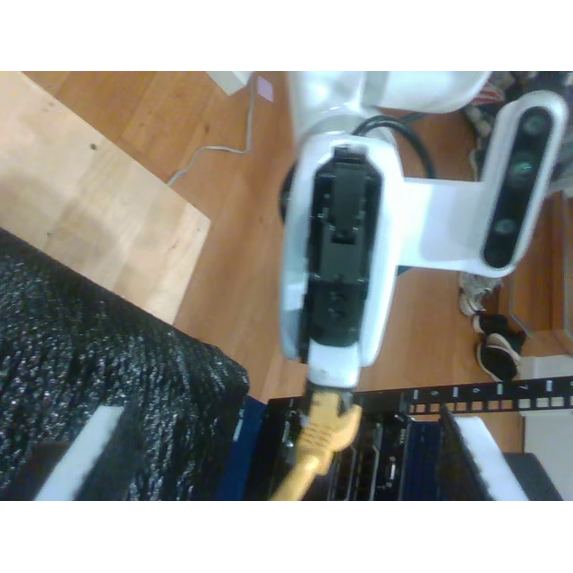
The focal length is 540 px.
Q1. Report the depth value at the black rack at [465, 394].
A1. 548 mm

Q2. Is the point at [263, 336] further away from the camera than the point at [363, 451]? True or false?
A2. true

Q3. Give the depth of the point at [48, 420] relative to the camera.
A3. 461 mm

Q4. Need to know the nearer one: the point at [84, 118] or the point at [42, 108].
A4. the point at [42, 108]

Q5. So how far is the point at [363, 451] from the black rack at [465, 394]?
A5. 121 mm

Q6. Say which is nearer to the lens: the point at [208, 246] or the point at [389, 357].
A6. the point at [208, 246]

